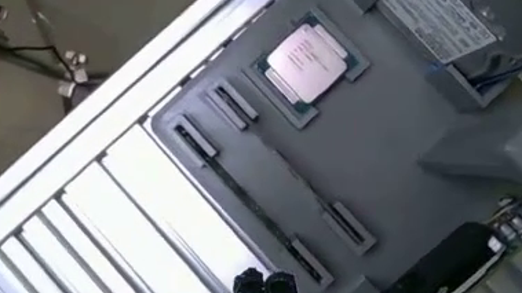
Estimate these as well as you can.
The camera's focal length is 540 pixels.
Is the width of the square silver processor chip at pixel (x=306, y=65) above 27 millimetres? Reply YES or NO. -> YES
